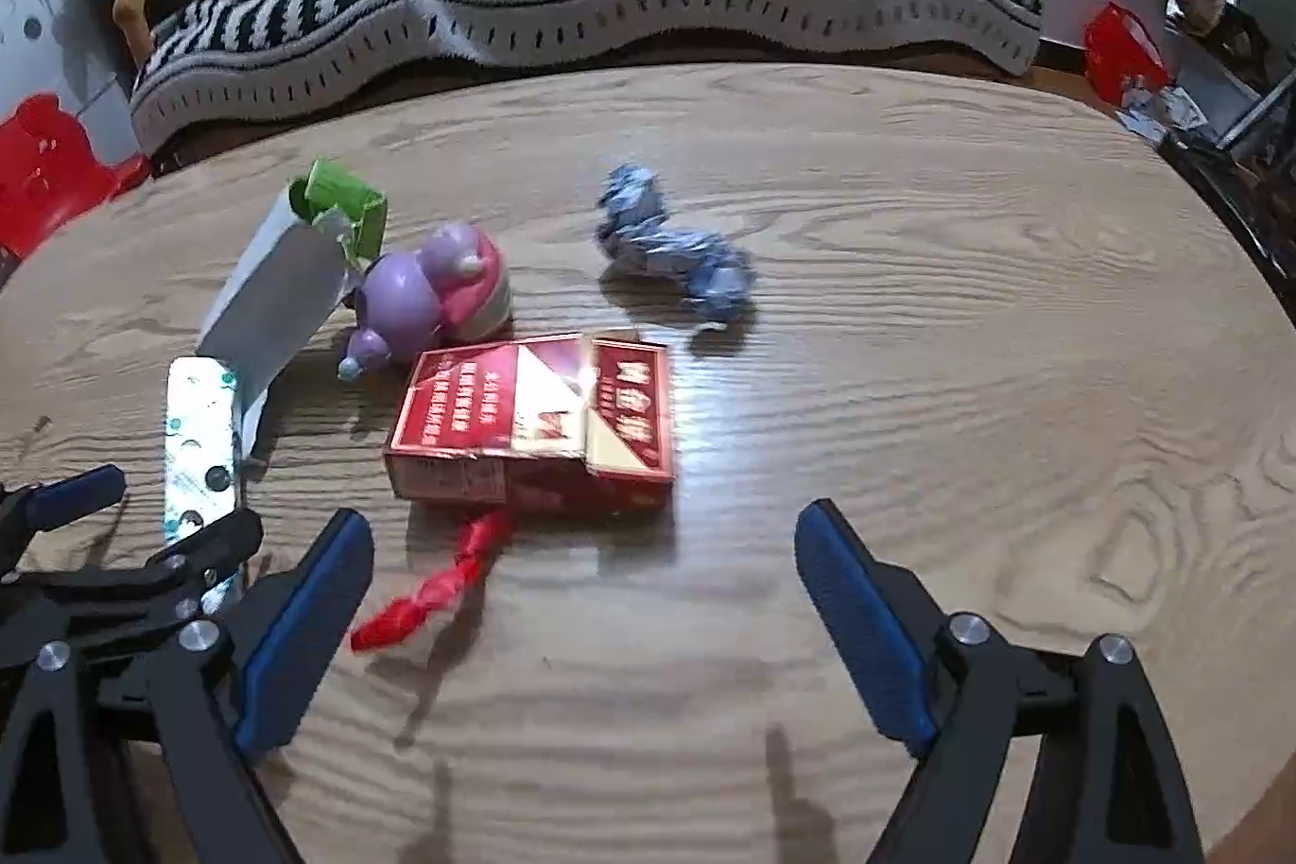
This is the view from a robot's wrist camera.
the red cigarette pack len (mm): 90
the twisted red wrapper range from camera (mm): 177
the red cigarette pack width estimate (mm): 58
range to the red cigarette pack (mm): 178
